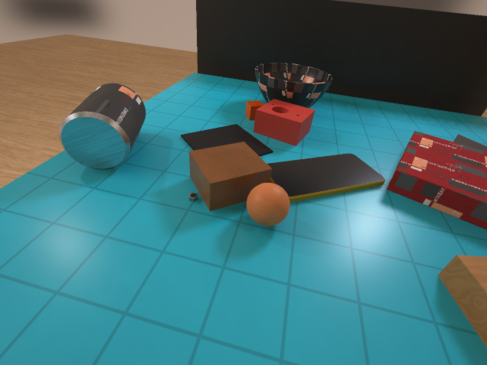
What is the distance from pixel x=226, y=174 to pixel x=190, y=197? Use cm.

4.9

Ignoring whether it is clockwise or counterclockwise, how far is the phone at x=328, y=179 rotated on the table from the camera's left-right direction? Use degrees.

20

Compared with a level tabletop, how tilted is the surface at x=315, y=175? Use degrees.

0

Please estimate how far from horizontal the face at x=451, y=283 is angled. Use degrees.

90

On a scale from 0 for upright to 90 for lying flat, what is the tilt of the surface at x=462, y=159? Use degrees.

90

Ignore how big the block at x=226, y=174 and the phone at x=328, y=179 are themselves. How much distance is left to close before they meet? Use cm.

1.1

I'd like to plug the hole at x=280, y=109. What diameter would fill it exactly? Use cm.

2.8

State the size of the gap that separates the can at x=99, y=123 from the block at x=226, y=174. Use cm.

7.0

